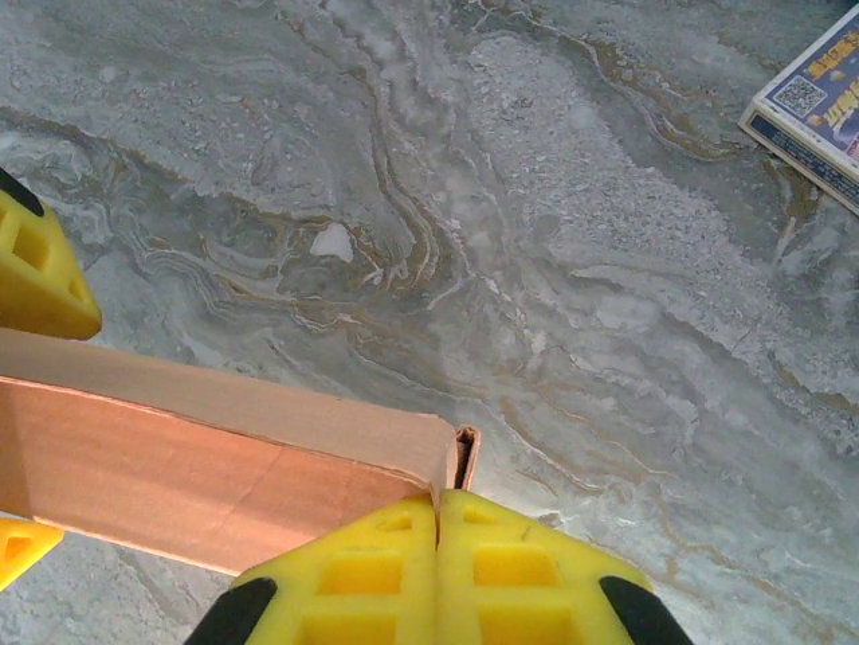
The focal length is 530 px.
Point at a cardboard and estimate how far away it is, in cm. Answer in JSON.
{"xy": [219, 470], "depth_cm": 11.4}
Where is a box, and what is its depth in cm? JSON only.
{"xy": [803, 114], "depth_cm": 20.0}
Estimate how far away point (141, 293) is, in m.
0.26
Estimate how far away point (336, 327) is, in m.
0.24
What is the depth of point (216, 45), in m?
0.28
